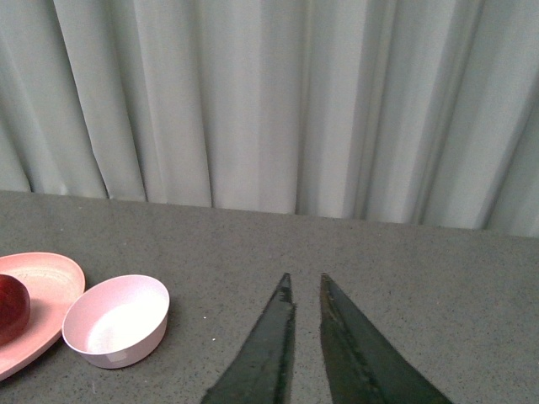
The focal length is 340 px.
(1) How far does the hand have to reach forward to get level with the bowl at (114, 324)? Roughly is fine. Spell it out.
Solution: two hundred twenty millimetres
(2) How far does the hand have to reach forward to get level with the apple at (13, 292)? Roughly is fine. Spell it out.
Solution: two hundred eighteen millimetres
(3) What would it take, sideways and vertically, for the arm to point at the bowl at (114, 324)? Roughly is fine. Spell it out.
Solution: left: two hundred ten millimetres, down: two hundred seventy-nine millimetres
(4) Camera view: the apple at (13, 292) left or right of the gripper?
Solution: left
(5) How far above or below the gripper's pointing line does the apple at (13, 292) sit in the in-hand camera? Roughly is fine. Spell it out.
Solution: down: two hundred twenty-two millimetres
